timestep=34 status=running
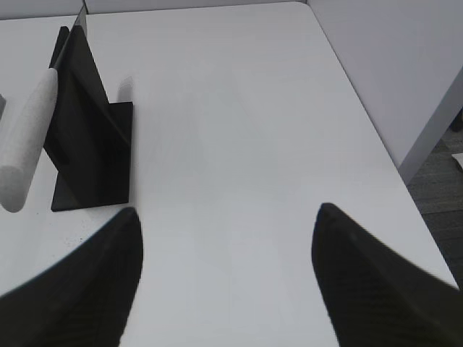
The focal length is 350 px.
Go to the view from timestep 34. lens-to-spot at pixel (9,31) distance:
58.4 cm.
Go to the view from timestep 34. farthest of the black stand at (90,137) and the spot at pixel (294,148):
The spot at pixel (294,148).
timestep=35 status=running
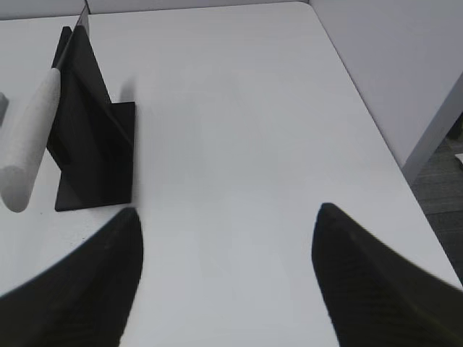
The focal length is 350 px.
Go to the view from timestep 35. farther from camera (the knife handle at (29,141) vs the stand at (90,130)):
The stand.
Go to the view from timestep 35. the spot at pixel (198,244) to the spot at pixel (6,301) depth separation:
28.5 cm.
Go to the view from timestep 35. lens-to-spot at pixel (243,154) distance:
42.5 cm.
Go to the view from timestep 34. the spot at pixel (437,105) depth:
34.8 cm.
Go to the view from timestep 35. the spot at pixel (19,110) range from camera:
47.1 cm.
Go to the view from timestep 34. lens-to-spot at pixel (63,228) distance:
36.4 cm.
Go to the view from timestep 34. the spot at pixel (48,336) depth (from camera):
6.1 cm.
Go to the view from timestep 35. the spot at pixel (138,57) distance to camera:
54.3 cm.
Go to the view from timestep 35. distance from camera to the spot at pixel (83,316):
7.6 cm.
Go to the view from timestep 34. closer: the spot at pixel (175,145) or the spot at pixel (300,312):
The spot at pixel (300,312).
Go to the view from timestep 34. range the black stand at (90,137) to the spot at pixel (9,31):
35.4 cm.
